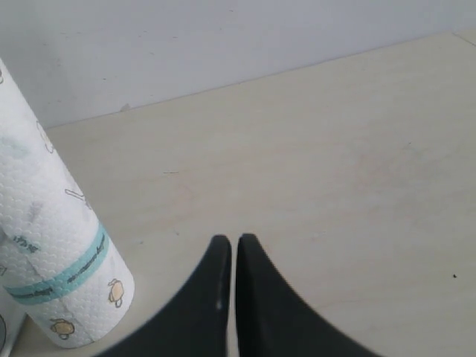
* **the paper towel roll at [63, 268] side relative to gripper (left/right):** Left.
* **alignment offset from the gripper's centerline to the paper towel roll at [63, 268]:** Left by 0.124 metres, then down by 0.094 metres.
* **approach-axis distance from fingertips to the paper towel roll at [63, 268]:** 0.126 metres.
